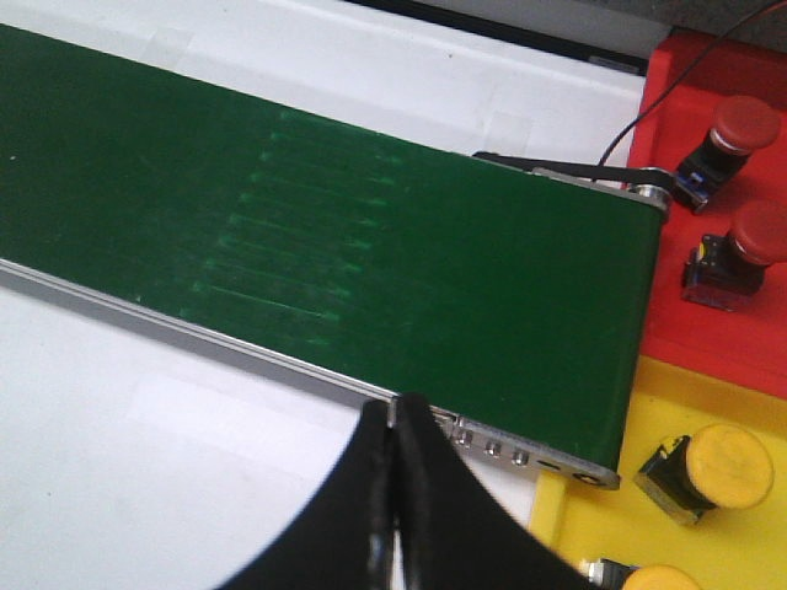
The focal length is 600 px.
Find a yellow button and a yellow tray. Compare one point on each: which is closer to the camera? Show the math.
Yellow button: at (728, 461), depth ≈ 28.1 cm
Yellow tray: at (733, 550), depth ≈ 33.2 cm
Depths: 28.1 < 33.2
Answer: yellow button
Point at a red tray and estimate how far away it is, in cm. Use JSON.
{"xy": [739, 347], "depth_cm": 37.7}
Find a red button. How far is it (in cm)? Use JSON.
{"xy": [747, 123], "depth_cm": 35.4}
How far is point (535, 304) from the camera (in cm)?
31.8
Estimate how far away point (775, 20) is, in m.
0.388
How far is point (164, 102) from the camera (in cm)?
37.5
